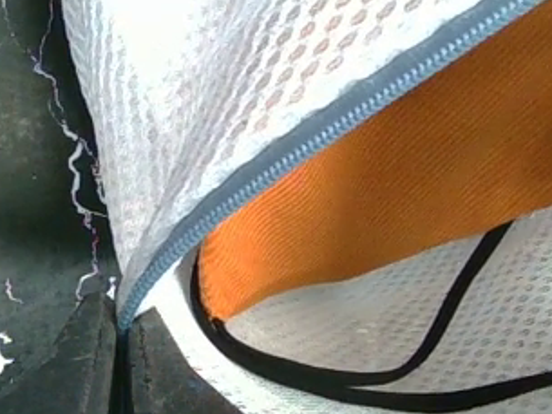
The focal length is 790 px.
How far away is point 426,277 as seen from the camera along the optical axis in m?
0.217

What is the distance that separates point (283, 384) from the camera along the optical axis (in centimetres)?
18.3

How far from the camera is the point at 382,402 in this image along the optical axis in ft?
0.621

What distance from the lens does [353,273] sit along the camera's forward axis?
212 mm

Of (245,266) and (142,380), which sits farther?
(245,266)

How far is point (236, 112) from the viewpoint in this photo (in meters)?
0.121

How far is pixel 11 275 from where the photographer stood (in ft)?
0.725

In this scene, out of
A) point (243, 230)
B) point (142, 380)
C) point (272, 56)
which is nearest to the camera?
point (142, 380)

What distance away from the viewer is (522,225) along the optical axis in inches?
8.72

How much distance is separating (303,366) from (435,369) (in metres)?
0.034

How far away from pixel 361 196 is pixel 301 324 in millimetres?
36

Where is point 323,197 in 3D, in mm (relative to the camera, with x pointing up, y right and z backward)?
(2, 11, -202)

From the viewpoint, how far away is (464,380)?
0.200m

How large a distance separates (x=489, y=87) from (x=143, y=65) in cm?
9.7

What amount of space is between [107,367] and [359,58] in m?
0.056

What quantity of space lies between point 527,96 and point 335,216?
0.180 ft

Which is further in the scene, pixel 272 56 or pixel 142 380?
pixel 272 56

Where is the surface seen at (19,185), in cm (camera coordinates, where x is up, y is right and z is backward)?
(0.6, -7.3, -21.5)

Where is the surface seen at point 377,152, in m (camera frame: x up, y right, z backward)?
(0.013, 0.024, -0.204)

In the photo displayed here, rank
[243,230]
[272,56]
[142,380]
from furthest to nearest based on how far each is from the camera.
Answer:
[243,230] > [272,56] > [142,380]

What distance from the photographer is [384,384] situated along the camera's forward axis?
0.639 ft

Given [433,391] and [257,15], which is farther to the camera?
[433,391]

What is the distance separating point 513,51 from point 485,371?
0.078m
